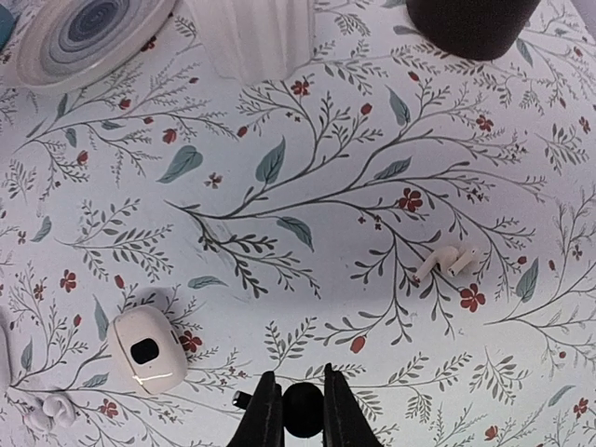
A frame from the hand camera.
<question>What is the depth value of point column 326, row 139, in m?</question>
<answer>I'd say 0.200 metres.</answer>
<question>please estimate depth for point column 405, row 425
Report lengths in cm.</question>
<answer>Point column 405, row 425 sits about 16.6 centimetres away.</answer>
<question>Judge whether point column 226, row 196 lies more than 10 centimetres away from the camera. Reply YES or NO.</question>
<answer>YES.</answer>
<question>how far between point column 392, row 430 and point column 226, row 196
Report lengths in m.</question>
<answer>I'd say 0.183 metres.</answer>
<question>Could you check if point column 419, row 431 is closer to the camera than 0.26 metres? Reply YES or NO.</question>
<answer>YES.</answer>
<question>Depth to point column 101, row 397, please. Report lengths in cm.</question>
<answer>The camera is 17.0 centimetres from point column 101, row 397.</answer>
